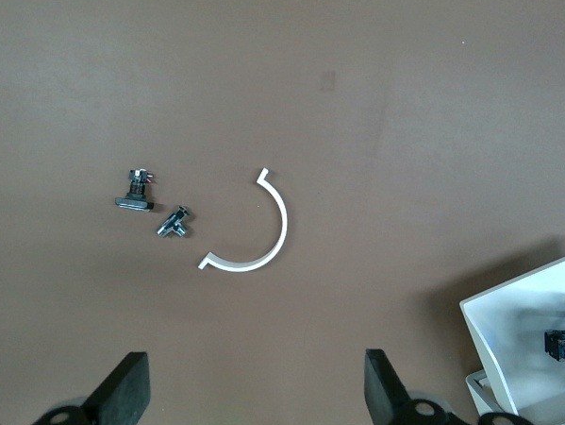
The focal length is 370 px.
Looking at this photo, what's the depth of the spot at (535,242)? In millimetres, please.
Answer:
609
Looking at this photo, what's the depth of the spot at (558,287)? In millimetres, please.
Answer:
588
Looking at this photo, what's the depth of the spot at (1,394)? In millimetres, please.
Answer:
648
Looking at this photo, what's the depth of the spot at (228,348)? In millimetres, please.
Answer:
635
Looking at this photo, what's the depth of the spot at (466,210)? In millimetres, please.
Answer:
599
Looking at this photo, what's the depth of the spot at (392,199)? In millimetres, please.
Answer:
596
